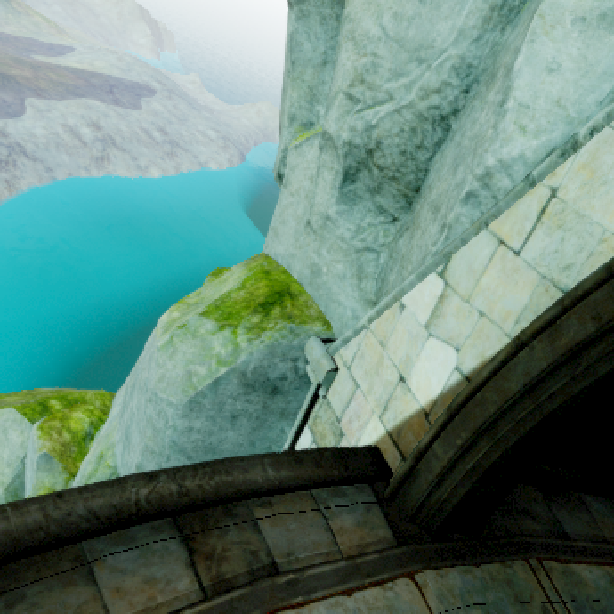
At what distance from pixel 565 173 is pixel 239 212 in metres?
49.6

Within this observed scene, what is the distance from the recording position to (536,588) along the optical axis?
3670mm

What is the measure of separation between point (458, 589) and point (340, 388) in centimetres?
179

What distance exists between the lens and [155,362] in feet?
19.3

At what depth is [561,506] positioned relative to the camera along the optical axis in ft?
14.7

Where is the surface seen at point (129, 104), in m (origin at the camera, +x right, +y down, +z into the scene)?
(-15.40, -18.12, 52.31)

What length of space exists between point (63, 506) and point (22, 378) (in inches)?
1091

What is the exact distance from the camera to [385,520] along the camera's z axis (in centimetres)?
375

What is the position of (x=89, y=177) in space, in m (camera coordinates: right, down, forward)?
(-15.42, -9.55, 43.44)

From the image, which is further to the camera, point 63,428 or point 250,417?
point 63,428

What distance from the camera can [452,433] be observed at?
11.4 ft

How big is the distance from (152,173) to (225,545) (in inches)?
1872

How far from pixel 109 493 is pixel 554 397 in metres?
2.41

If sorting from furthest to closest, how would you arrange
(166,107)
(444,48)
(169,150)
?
(166,107) → (169,150) → (444,48)

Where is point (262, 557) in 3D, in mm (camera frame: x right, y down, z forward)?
(-219, 1371, 3247)

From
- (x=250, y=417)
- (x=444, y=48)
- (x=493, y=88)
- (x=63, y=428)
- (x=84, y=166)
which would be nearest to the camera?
(x=493, y=88)

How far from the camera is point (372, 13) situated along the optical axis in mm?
4507

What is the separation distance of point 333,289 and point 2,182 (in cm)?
3717

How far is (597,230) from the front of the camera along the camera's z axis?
2.73 meters

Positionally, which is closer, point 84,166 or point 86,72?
point 84,166

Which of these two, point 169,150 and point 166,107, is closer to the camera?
point 169,150

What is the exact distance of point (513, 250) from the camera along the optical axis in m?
3.22

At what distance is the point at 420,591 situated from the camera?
3.37 metres
